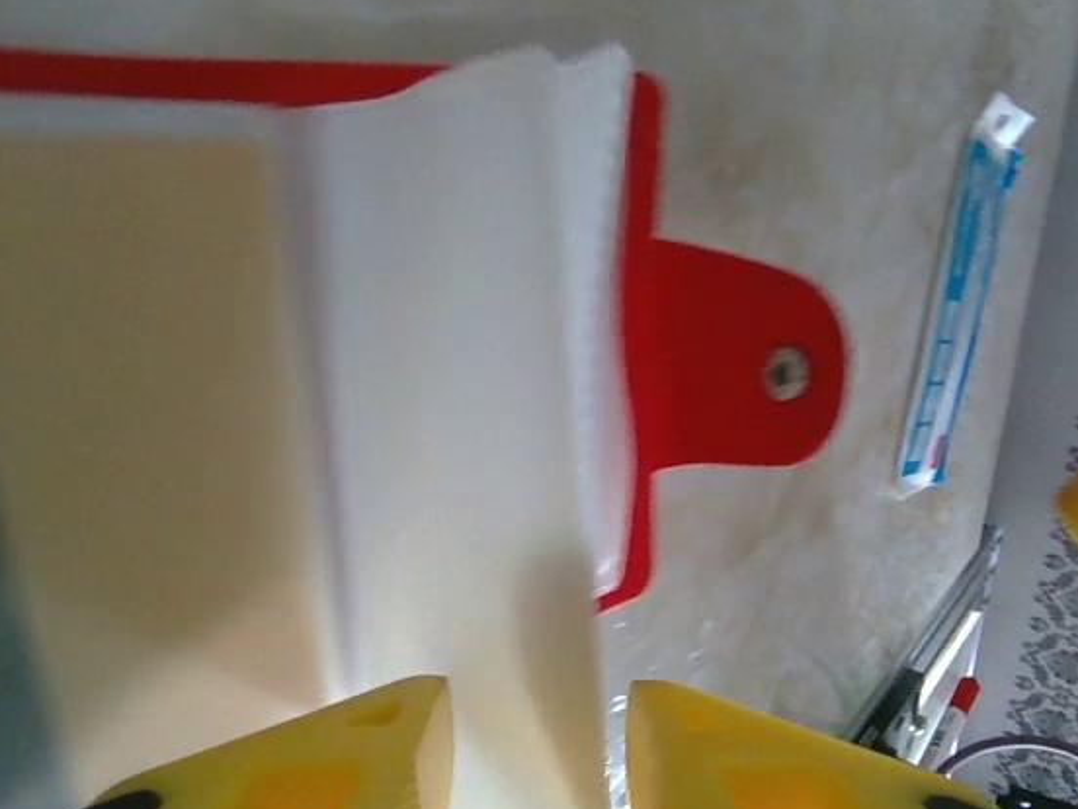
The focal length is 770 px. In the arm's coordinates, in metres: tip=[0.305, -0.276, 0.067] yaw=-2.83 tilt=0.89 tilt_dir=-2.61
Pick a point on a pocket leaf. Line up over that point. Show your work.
Pocket leaf: at (491, 550)
Spot straight below the gripper: (364, 623)
Offset right in the image ≈ 0.013 m
Offset up in the image ≈ 0.012 m
Image right, in the arm's axes = (cos(yaw), sin(yaw)) = (cos(-2.83), sin(-2.83)) = (-0.952, -0.307)
Image up, in the arm's axes = (-sin(yaw), cos(yaw)) = (0.307, -0.952)
Move = offset right × image right + offset up × image up = 0.013 × (-0.952, -0.307) + 0.012 × (0.307, -0.952) = (-0.009, -0.015) m
Target = tip + move = (0.305, -0.276) + (-0.009, -0.015) = (0.296, -0.291) m
Distance to move = √((-0.009)² + (-0.015)²) = 0.017 m
Lined up to begin with (within 0.02 m)? 0.017 < 0.02, so yes
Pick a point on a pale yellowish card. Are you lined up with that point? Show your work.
Pale yellowish card: at (120, 411)
Spot straight below the gripper: (364, 623)
Offset right in the image ≈ -0.025 m
Offset up in the image ≈ 0.035 m
Image right, in the arm's axes = (cos(yaw), sin(yaw)) = (cos(-2.83), sin(-2.83)) = (-0.952, -0.307)
Image up, in the arm's axes = (-sin(yaw), cos(yaw)) = (0.307, -0.952)
Move = offset right × image right + offset up × image up = -0.025 × (-0.952, -0.307) + 0.035 × (0.307, -0.952) = (0.035, -0.026) m
Target = tip + move = (0.305, -0.276) + (0.035, -0.026) = (0.340, -0.302) m
Distance to move = √(0.035² + (-0.026)²) = 0.044 m
Lined up (within 0.02 m)? 0.044 ≥ 0.02, so no
